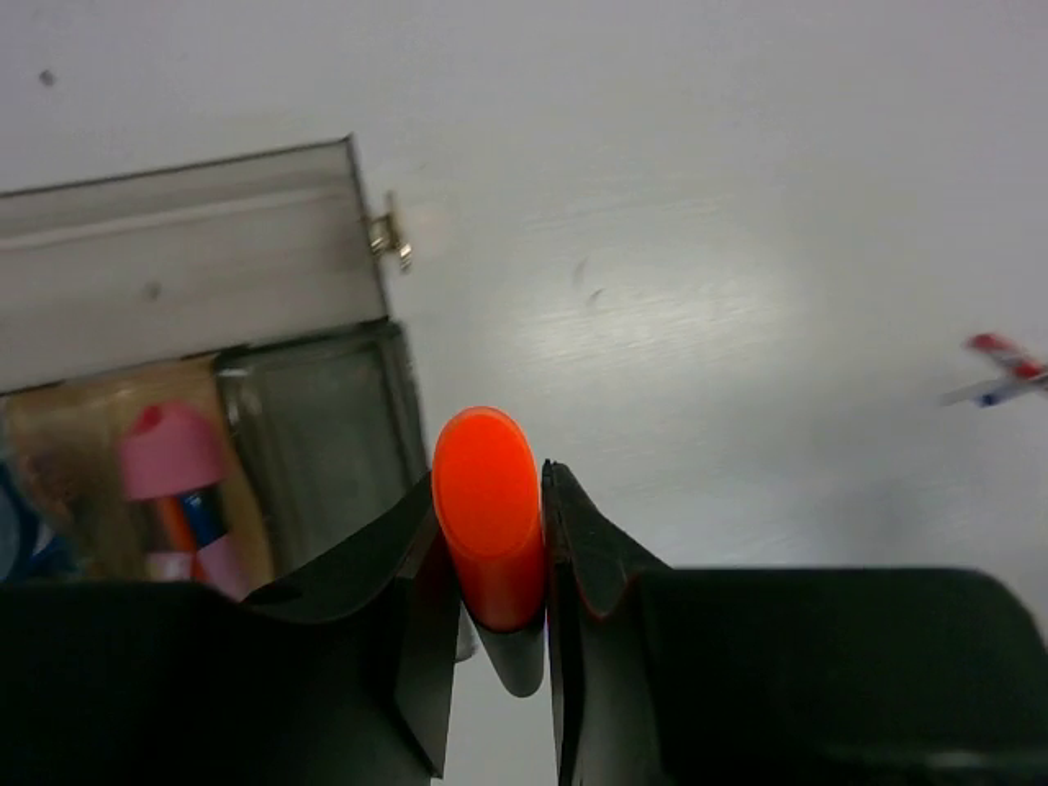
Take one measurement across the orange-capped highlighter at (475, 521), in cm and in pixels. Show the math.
Actual span ≈ 1.6 cm
Endpoints: (440, 526), (541, 512)
Span in the image = √((541 - 440)² + (526 - 512)²) = 102 px
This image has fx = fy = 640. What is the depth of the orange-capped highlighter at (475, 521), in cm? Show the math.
Depth = focal length × actual span / span in the image = 640 × 1.6 / 102 = 10.0 cm
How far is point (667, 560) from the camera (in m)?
0.38
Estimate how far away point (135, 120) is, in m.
0.30
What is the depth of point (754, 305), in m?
0.38
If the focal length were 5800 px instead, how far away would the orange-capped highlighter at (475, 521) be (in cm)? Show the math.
Depth = focal length × actual span / span in the image = 5800 × 1.6 / 102 = 91.0 cm
